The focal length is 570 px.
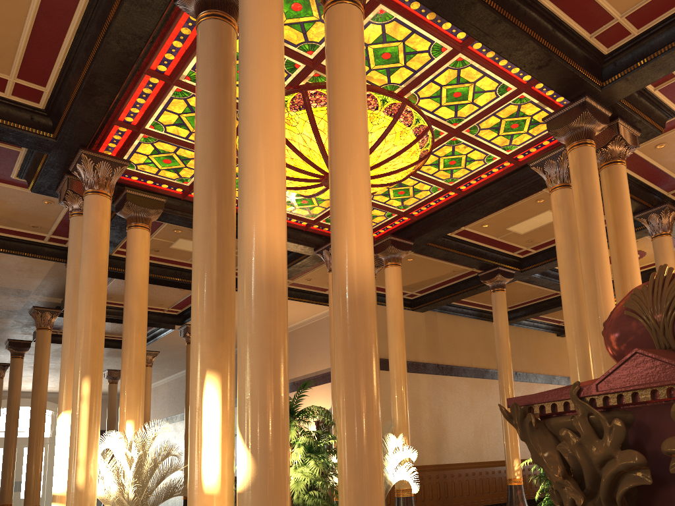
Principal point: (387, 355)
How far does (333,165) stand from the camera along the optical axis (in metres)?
4.75

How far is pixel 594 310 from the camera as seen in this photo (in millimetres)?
7148

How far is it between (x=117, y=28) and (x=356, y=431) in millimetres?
4933

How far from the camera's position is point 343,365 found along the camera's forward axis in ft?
14.4

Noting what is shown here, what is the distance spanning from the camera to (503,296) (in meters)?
13.8

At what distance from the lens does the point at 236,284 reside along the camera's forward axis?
14378mm

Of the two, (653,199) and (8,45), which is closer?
(8,45)

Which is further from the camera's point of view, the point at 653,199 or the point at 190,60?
the point at 653,199

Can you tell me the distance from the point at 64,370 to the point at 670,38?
887 cm

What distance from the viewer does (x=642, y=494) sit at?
2.67 feet

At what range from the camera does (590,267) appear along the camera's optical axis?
23.8ft

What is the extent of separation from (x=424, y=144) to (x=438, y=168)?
110cm

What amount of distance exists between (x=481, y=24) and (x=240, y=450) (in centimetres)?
513

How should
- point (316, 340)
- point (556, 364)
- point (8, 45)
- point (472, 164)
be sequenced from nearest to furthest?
point (8, 45), point (472, 164), point (316, 340), point (556, 364)

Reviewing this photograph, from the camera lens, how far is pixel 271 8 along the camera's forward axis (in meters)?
4.40

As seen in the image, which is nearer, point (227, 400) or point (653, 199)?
point (227, 400)

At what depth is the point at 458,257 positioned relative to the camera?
12.9 meters

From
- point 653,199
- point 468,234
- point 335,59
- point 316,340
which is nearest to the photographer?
point 335,59

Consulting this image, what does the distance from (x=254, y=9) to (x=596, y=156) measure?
18.3 ft

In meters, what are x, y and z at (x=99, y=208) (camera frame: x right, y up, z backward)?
(-3.98, 2.05, -8.01)

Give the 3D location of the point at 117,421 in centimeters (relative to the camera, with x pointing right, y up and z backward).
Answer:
(-1522, -385, -3295)

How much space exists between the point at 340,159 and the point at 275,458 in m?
2.51

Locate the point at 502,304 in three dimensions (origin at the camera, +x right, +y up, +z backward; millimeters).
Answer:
(2861, 1224, -13746)
